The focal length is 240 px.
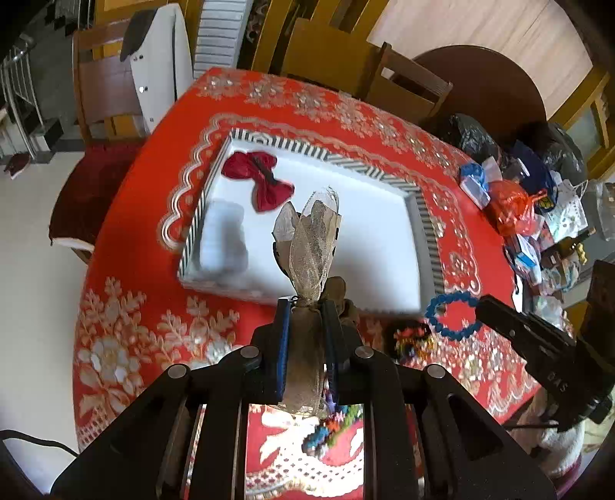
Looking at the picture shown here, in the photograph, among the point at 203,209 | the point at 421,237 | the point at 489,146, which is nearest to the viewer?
the point at 203,209

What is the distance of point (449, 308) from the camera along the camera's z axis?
0.333 m

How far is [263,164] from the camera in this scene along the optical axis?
0.305 metres

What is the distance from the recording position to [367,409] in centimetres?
5.6

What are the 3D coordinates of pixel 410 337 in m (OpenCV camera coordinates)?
(0.139, 0.113, 0.277)

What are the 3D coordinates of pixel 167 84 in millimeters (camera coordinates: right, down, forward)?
(-448, -542, 530)

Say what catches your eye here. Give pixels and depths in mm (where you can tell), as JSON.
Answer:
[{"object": "blue bead bracelet", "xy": [454, 315]}, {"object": "striped-rim tray", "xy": [423, 215], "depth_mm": 358}, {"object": "red floral tablecloth", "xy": [134, 269], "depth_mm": 210}, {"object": "red bow", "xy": [260, 180], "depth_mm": 295}, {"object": "gauzy beige bow", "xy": [311, 239], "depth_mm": 127}]

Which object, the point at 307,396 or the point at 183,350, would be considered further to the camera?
the point at 183,350

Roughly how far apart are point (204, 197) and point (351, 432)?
314 millimetres

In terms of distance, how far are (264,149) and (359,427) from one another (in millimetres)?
393

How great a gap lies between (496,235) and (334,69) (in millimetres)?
865

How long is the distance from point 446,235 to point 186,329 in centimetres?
45.8

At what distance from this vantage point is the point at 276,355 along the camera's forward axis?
0.077 meters

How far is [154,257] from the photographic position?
225mm

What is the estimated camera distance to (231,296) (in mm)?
228

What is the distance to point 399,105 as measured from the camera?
834mm

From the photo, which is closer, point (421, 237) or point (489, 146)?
point (421, 237)

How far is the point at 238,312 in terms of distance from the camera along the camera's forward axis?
23.3 cm
